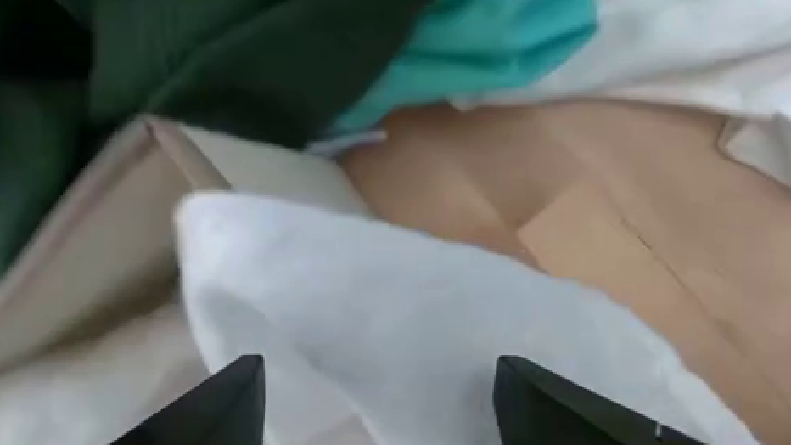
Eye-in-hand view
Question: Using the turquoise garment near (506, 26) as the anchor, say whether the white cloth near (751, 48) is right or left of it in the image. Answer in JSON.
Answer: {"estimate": "right"}

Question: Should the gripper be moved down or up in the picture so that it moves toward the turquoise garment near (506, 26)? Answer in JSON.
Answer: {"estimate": "up"}

